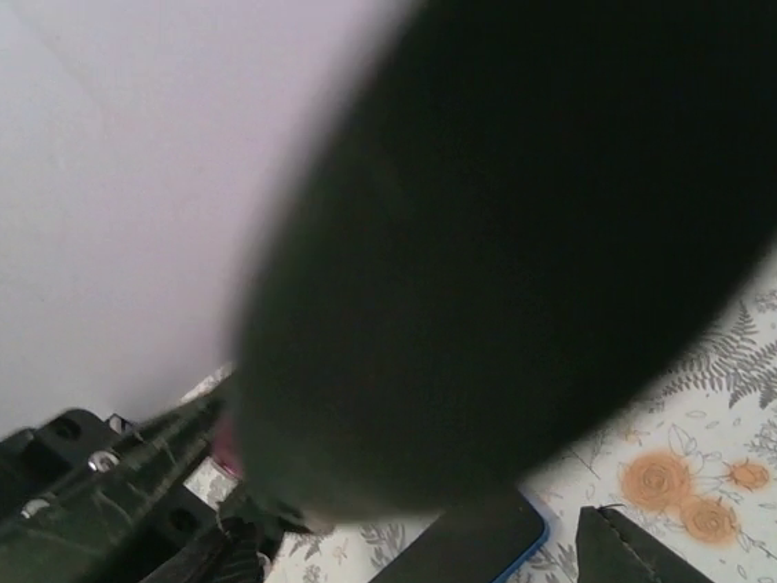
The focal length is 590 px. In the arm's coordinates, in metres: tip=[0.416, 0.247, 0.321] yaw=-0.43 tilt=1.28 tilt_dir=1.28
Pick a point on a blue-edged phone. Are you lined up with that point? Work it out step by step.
Blue-edged phone: at (470, 550)
Where the gripper would land, going straight down: below the picture
Offset right in the picture ≈ -0.107 m
Offset up in the picture ≈ 0.154 m
Picture right, in the arm's axes = (cos(yaw), sin(yaw)) = (cos(-0.43), sin(-0.43)) = (0.909, -0.417)
Picture up, in the arm's axes = (-sin(yaw), cos(yaw)) = (0.417, 0.909)
Move = offset right · picture right + offset up · picture up = -0.107 · (0.909, -0.417) + 0.154 · (0.417, 0.909) = (-0.033, 0.185) m
Goal = tip + move = (0.416, 0.247) + (-0.033, 0.185) = (0.383, 0.432) m
Distance to move = √((-0.033)² + 0.185²) = 0.188 m
Lined up (within 0.02 m)? 0.188 ≥ 0.02, so no
